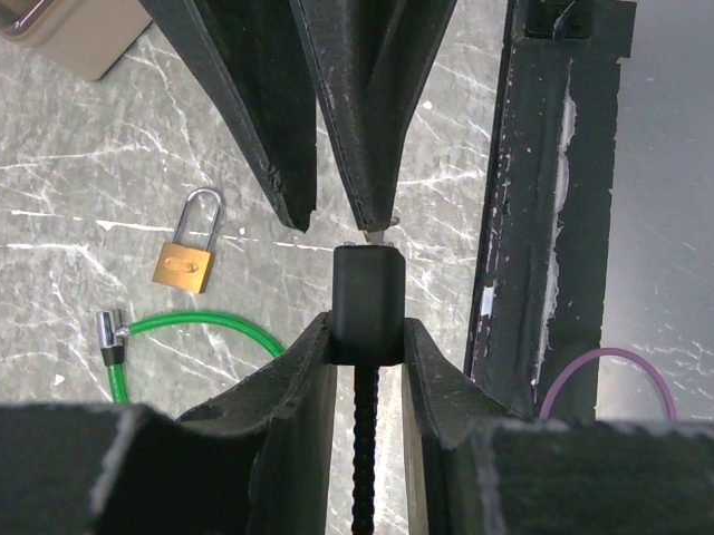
pixel (195, 110) depth (from camera) = 23 inches.
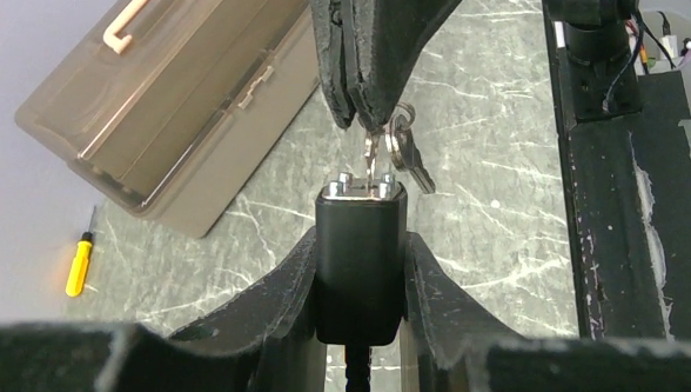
pixel (409, 7) depth (from camera) = 4 inches.
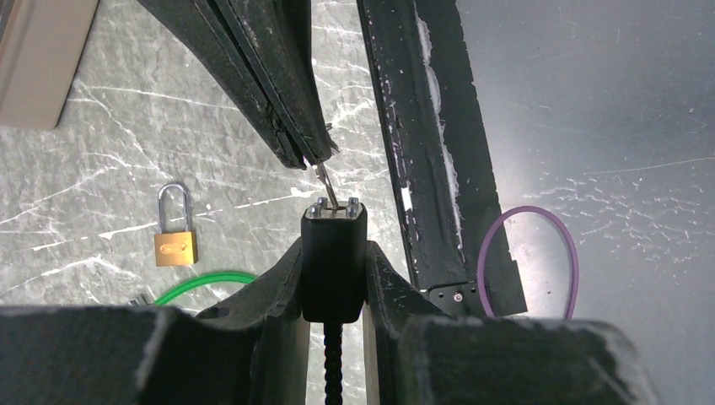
pixel (467, 50) depth (from camera) = 18 inches.
